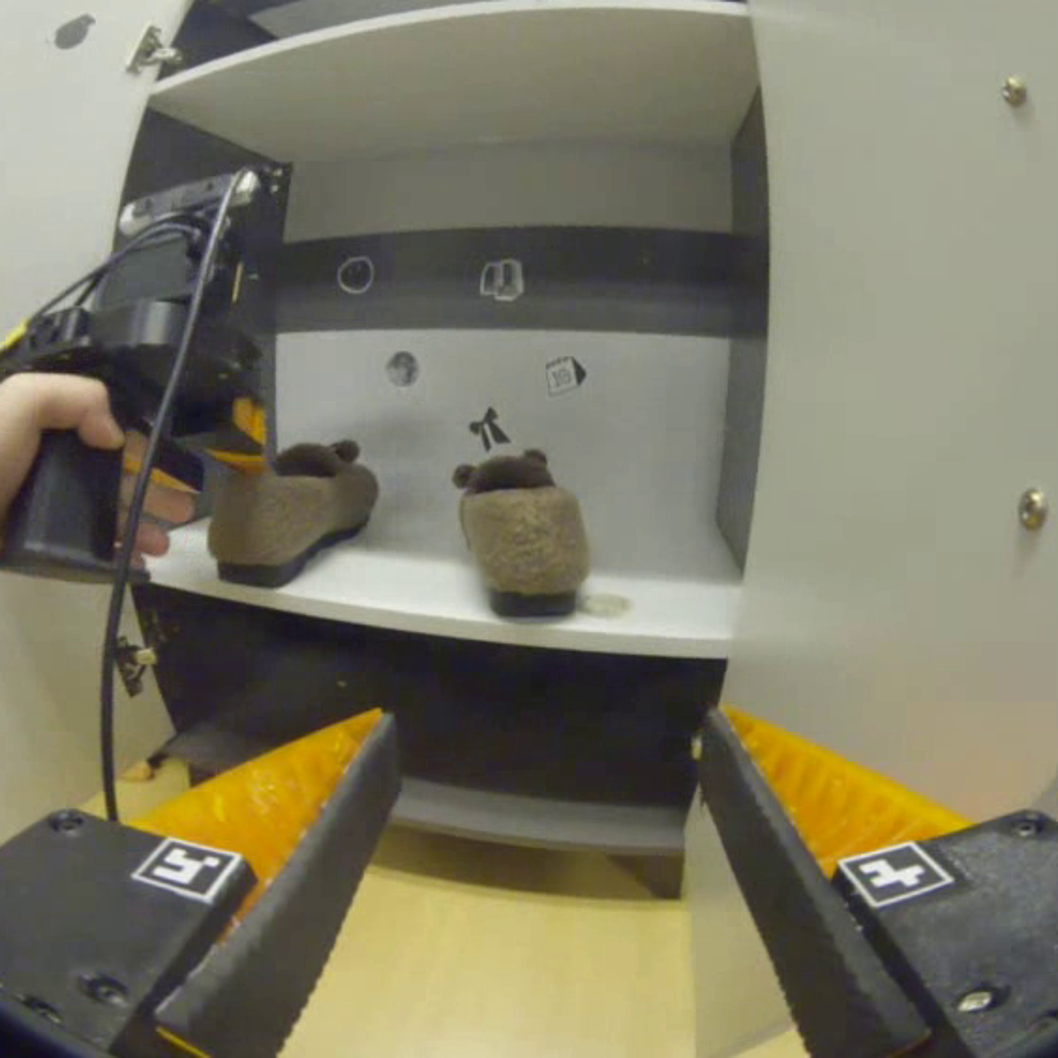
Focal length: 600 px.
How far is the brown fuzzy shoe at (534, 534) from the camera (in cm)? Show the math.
True size ~ 6.7 cm
Endpoints: (473, 550), (582, 522)
Size in the image = sqrt((582 - 473)**2 + (550 - 522)**2) = 113 px
Depth = focal length * true size / size in the image = 600 * 6.7 / 113 = 35.6 cm
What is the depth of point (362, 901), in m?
0.380
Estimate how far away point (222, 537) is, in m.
0.343
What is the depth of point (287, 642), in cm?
62.4
